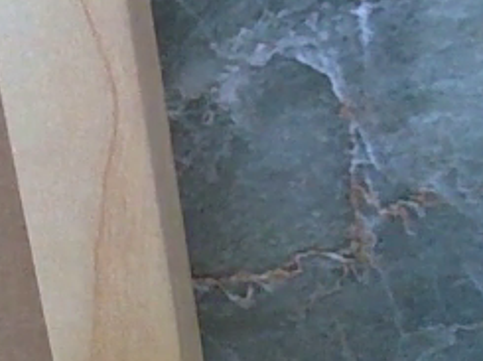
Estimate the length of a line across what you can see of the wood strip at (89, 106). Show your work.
Actual span ≈ 1.6 cm
Edges: (8, 121), (161, 93)
Apparent span = √((161 - 8)² + (121 - 93)²) = 156 px
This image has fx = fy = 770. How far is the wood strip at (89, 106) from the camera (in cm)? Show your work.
Depth = focal length · actual span / apparent span = 770 · 1.6 / 156 = 7.9 cm
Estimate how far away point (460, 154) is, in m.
0.091
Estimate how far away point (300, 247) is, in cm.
9.6
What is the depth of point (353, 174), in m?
0.093
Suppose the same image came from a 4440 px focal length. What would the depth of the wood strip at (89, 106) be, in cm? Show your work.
Depth = focal length · actual span / apparent span = 4440 · 1.6 / 156 = 45.5 cm
